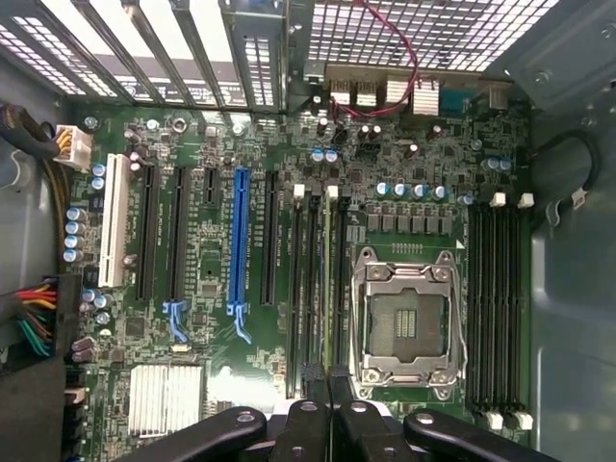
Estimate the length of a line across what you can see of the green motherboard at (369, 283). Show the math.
True size: about 30.7 cm
Edges: (84, 283), (527, 283)
Apparent size = 527 - 84 = 443 px
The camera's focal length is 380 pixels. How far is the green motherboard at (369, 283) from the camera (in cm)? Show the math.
Depth = focal length * true size / apparent size = 380 * 30.7 / 443 = 26.3 cm
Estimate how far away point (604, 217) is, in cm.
21.5
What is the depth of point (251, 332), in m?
0.26
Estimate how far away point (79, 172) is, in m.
0.26
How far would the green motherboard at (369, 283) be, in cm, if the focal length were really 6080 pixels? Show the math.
Depth = focal length * true size / apparent size = 6080 * 30.7 / 443 = 421.3 cm
